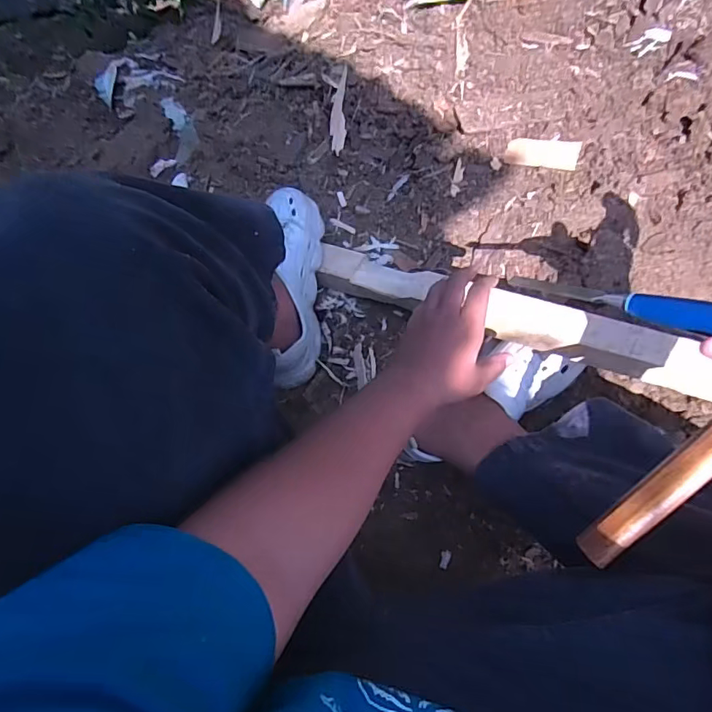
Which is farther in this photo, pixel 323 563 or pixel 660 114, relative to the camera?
pixel 660 114

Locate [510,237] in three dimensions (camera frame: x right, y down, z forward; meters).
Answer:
(0.213, -0.163, 0.695)

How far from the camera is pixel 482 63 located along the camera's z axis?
2.742 feet

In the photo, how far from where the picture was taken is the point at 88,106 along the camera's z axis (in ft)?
5.465

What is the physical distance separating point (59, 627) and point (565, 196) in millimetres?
714

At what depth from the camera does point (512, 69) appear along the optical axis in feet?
2.659

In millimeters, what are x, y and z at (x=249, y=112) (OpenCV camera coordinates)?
(-219, -502, 1042)

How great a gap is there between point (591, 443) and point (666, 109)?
51.1 cm

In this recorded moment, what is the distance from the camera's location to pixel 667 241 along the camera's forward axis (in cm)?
63.5

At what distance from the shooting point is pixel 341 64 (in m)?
0.926

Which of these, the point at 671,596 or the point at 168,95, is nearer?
the point at 671,596

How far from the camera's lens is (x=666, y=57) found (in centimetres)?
75.2

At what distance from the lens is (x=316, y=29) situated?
3.628 ft

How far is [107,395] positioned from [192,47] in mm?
1585

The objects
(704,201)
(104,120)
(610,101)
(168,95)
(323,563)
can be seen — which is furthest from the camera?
(104,120)

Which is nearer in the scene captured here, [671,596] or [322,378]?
[671,596]

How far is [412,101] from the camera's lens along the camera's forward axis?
2.753 ft

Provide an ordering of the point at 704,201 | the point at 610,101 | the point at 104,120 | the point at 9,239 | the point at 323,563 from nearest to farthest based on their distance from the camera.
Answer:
1. the point at 9,239
2. the point at 323,563
3. the point at 704,201
4. the point at 610,101
5. the point at 104,120

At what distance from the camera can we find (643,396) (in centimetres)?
60.4

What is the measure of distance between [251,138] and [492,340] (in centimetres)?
65.6

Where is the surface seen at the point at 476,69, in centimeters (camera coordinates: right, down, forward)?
(20.0, -47.5, 83.6)

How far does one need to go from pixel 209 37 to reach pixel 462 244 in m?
1.225

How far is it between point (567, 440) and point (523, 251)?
0.898 ft
